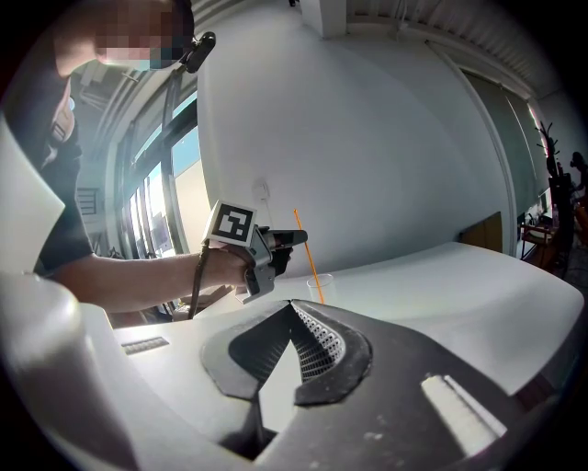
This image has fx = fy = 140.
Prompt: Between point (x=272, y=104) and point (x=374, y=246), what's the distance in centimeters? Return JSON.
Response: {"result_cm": 103.5}

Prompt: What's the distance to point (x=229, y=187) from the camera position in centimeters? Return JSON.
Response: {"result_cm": 81.0}

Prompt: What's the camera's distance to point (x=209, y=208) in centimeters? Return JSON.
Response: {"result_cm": 120.7}

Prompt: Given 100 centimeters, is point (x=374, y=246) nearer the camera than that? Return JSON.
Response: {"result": true}

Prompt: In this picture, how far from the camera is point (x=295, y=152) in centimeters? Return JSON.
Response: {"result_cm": 69.5}

